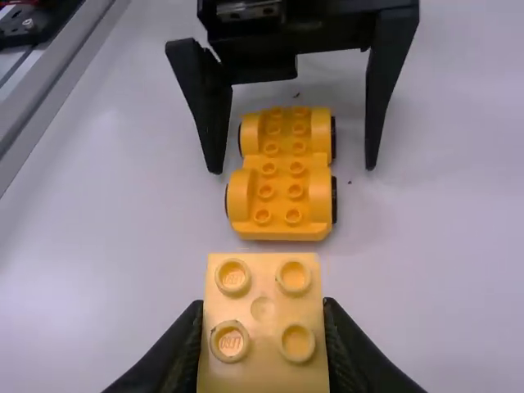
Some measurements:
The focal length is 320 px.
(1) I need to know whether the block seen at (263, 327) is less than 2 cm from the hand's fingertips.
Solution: Yes
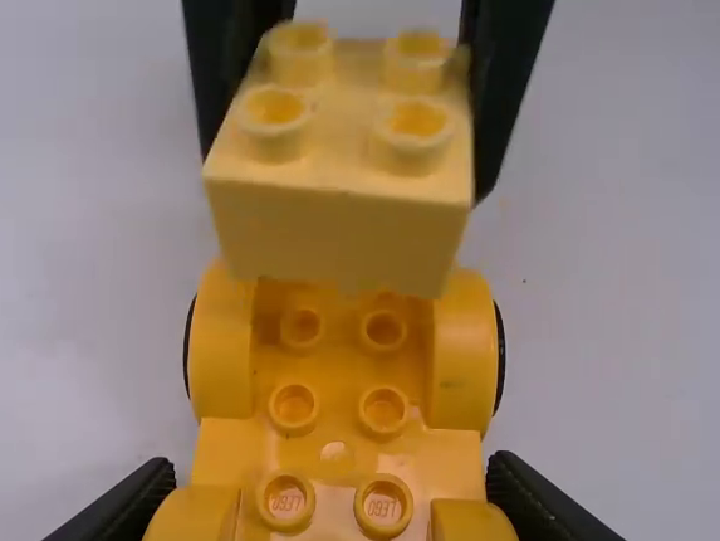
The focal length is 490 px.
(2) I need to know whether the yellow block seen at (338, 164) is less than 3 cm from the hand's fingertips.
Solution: No
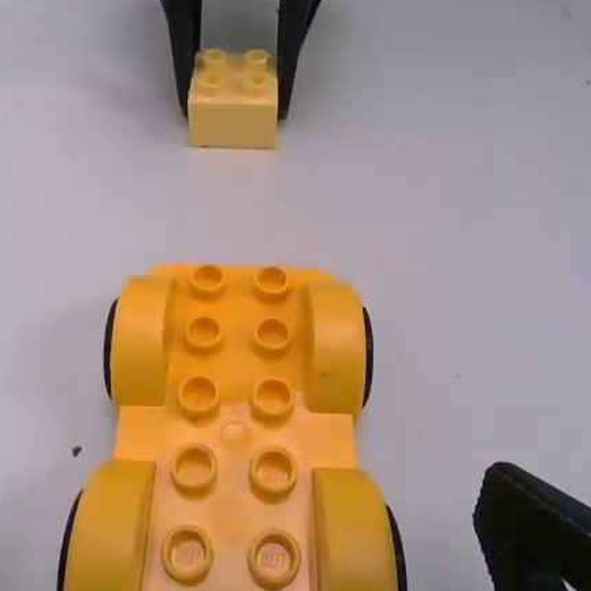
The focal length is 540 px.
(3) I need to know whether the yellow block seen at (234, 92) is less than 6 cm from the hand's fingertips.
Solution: No
